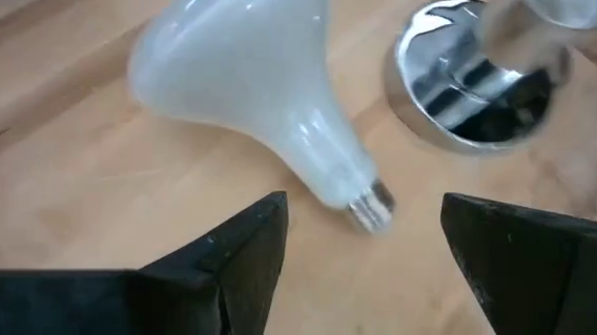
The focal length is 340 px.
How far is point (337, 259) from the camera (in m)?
0.17
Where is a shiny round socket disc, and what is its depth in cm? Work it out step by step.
Location: (473, 119)
Endpoints: (398, 40), (543, 121)
Apparent span = sqrt((543 - 398)^2 + (121 - 40)^2) = 166 px
Physical span ≈ 10.3 cm
Depth = focal length * physical span / apparent span = 340 * 10.3 / 166 = 21.1 cm
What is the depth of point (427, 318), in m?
0.17
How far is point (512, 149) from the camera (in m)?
0.21
